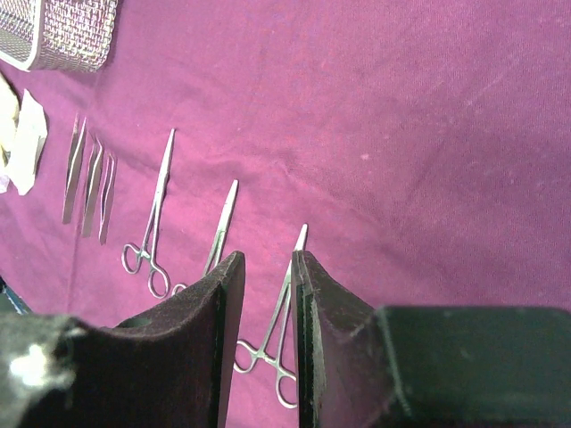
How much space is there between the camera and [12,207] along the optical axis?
0.484 metres

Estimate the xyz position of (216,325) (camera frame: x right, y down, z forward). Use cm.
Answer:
(-1.7, 2.6, 8.5)

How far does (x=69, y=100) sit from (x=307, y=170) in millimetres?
302

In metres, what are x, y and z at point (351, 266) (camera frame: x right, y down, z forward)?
(0.041, 0.031, 0.222)

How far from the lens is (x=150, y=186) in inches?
12.54

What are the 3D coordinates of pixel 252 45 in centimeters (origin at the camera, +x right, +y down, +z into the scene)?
(-2.4, -11.9, 24.2)

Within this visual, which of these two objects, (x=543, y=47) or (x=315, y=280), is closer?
(x=315, y=280)

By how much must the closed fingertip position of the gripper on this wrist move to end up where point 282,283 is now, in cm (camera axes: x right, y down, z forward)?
(0.5, 3.1, 10.3)

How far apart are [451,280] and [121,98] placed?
0.312 m

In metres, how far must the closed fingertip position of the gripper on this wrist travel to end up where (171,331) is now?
0.089

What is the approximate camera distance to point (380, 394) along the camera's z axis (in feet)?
0.121

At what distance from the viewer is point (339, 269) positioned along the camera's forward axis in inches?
8.92

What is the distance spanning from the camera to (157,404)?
53 millimetres

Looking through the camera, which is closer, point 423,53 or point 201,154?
point 423,53

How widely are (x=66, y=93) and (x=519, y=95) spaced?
1.360ft

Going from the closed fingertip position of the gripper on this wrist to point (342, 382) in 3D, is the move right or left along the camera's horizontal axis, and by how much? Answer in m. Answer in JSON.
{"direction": "right", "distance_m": 0.017}

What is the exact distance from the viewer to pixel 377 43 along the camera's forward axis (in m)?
0.196

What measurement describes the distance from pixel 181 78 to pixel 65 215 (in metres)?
0.236

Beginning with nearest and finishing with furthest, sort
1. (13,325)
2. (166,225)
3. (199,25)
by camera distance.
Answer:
(13,325) → (199,25) → (166,225)

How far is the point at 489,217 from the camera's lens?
0.177 m

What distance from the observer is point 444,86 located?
0.181 meters

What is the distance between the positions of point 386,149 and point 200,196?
15.5 cm

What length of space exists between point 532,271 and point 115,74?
1.173ft

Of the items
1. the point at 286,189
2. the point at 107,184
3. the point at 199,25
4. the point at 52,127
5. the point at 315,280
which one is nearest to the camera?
the point at 315,280

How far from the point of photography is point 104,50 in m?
0.317

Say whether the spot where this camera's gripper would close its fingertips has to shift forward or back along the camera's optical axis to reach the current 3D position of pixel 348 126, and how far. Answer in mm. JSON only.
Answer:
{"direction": "forward", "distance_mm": 62}

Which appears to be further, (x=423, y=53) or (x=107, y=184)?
(x=107, y=184)
